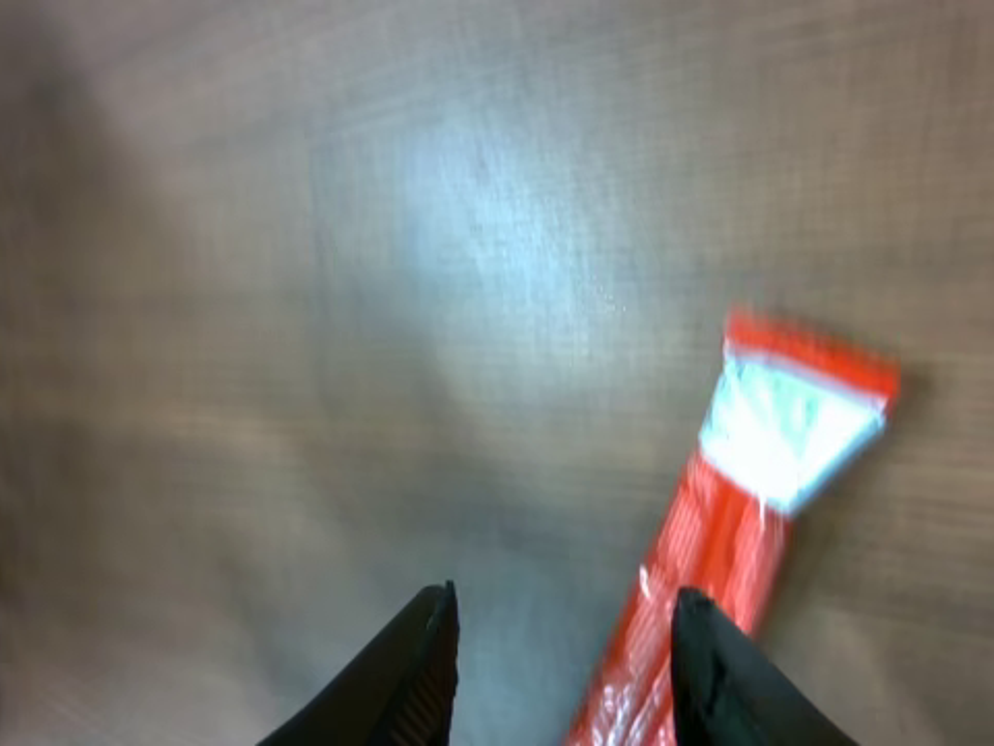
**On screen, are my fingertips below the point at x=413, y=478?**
Yes

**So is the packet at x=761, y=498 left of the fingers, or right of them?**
Right

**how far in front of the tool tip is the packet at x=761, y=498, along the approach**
Approximately 4.5 centimeters

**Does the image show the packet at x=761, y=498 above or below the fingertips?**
Above

